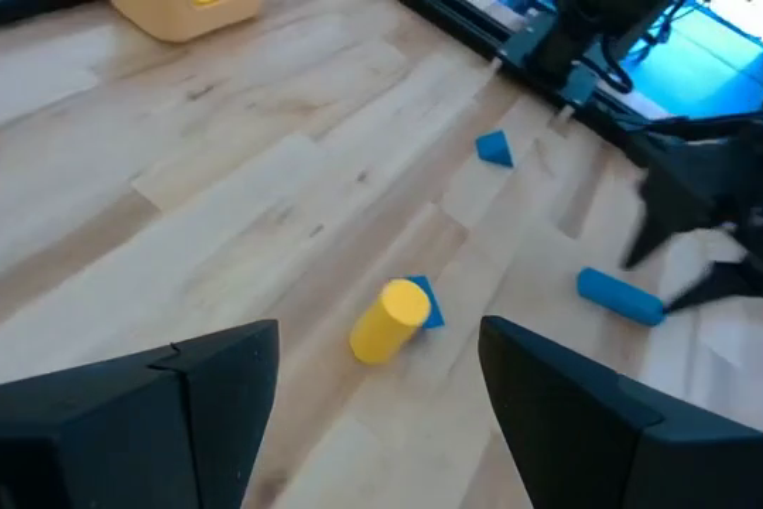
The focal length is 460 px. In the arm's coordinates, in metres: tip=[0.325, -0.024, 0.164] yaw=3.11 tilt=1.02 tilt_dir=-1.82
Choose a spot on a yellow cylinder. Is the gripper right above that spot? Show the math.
Yellow cylinder: at (393, 318)
Spot straight below the gripper: (246, 480)
Gap right in the image ≈ 0.063 m
Gap up in the image ≈ 0.077 m
Image right, in the arm's axes = (cos(yaw), sin(yaw)) = (cos(3.11), sin(3.11)) = (-1.000, 0.032)
Image up, in the arm's axes = (-sin(yaw), cos(yaw)) = (-0.032, -1.000)
Move = gap right * image right + gap up * image up = 0.063 * (-1.000, 0.032) + 0.077 * (-0.032, -1.000) = (-0.065, -0.075) m
New position = tip + move = (0.325, -0.024) + (-0.065, -0.075) = (0.260, -0.099) m
Length of the move = sqrt((-0.065)^2 + (-0.075)^2) = 0.099 m
Lined up (within 0.02 m)? 0.099 >= 0.02, so no
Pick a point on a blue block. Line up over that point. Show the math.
Blue block: at (606, 290)
Spot straight below the gripper: (246, 480)
Gap right in the image ≈ 0.288 m
Gap up in the image ≈ 0.162 m
Image right, in the arm's axes = (cos(yaw), sin(yaw)) = (cos(3.11), sin(3.11)) = (-1.000, 0.032)
Image up, in the arm's axes = (-sin(yaw), cos(yaw)) = (-0.032, -1.000)
Move = gap right * image right + gap up * image up = 0.288 * (-1.000, 0.032) + 0.162 * (-0.032, -1.000) = (-0.293, -0.153) m
New position = tip + move = (0.325, -0.024) + (-0.293, -0.153) = (0.032, -0.177) m
Length of the move = sqrt((-0.293)^2 + (-0.153)^2) = 0.331 m
Lined up already (within 0.02 m)? 0.331 >= 0.02, so no
